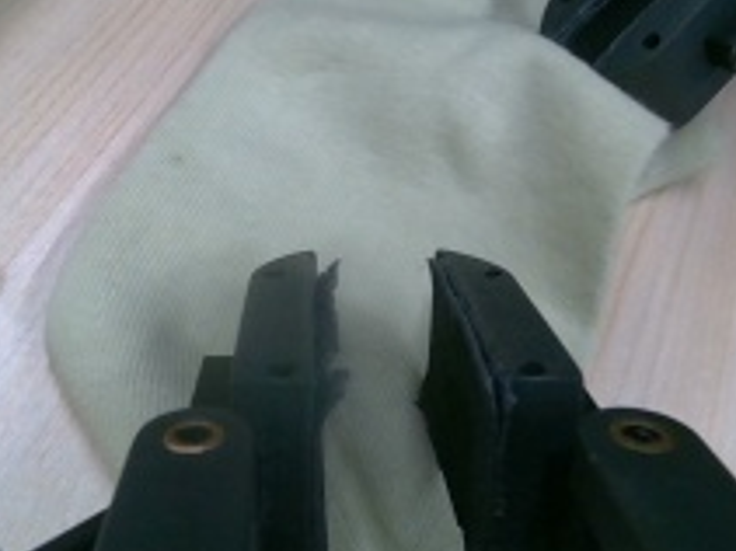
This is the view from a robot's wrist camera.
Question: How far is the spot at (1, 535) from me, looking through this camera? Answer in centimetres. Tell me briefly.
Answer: The spot at (1, 535) appears at a camera distance of 9 centimetres.

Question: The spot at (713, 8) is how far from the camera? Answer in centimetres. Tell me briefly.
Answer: From the lens, the spot at (713, 8) is about 11 centimetres away.

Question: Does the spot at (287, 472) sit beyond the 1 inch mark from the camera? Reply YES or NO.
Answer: YES

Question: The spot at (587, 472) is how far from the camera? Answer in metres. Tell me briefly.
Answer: The z-distance from the camera to the spot at (587, 472) is 0.07 metres.

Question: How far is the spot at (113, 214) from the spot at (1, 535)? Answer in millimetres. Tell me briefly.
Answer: The spot at (1, 535) lies at a distance from the spot at (113, 214) of about 44 millimetres.

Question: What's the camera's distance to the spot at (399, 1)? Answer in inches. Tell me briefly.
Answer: Measured from the camera, the spot at (399, 1) is 6 inches away.

